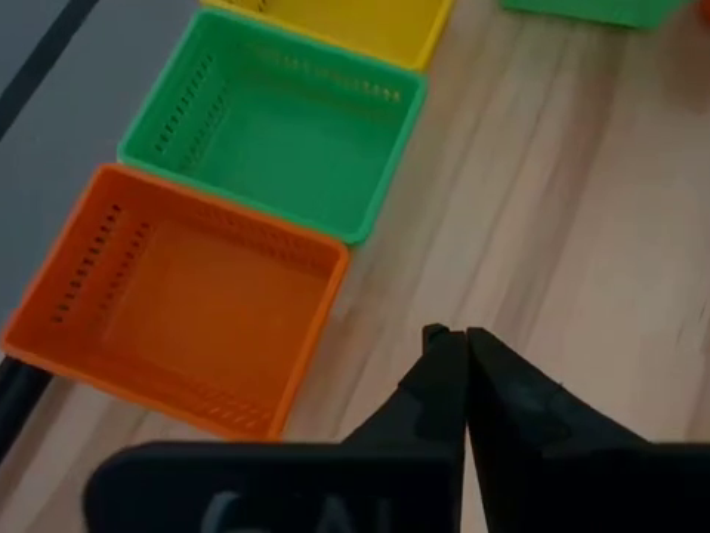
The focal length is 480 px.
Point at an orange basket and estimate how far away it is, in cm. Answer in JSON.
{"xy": [173, 311], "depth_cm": 30.4}
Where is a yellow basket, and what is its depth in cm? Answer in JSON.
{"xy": [383, 28], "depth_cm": 36.2}
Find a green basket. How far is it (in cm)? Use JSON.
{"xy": [274, 123], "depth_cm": 33.7}
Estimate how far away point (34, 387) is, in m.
0.286
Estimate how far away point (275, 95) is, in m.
0.340
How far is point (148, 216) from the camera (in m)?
0.301
